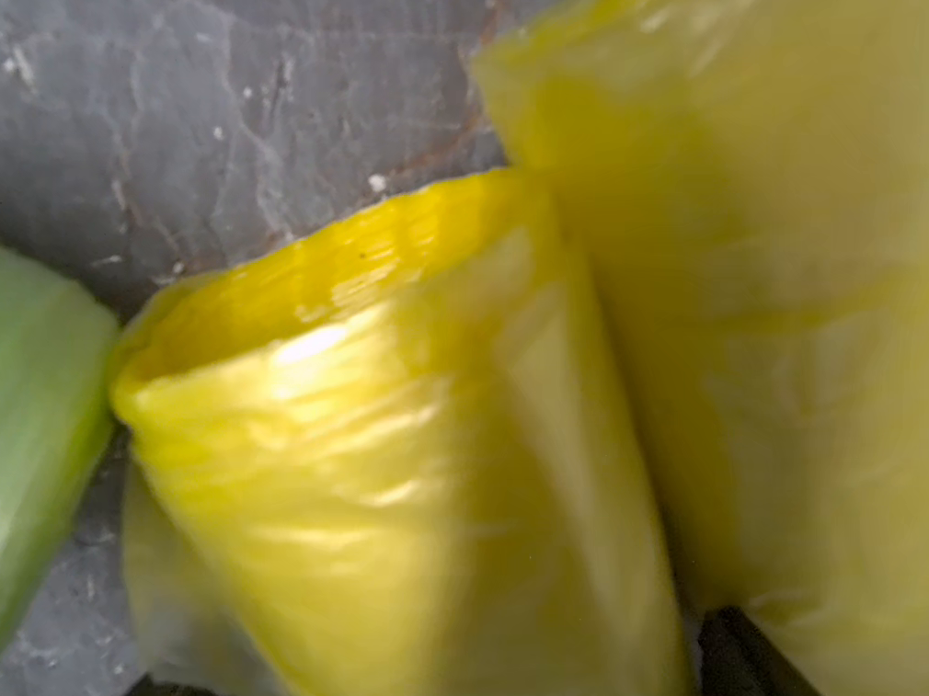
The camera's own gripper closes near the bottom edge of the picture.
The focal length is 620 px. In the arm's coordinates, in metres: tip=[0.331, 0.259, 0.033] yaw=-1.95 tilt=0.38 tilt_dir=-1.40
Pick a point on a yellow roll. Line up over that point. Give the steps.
Yellow roll: at (339, 457)
Where the gripper would land: (468, 668)
Error right in the image: about -0.020 m
Error up in the image: about 0.044 m
Image right, in the arm's axes = (cos(yaw), sin(yaw)) = (cos(-1.95), sin(-1.95)) = (-0.370, -0.929)
Image up, in the arm's axes = (-sin(yaw), cos(yaw)) = (0.929, -0.370)
Move = error right * image right + error up * image up = -0.020 * (-0.370, -0.929) + 0.044 * (0.929, -0.370) = (0.048, 0.002) m
New position = tip + move = (0.331, 0.259) + (0.048, 0.002) = (0.379, 0.261) m
Distance to move = sqrt(0.048^2 + 0.002^2) = 0.048 m
Lined up to begin with (within 0.02 m)? 0.048 >= 0.02, so no
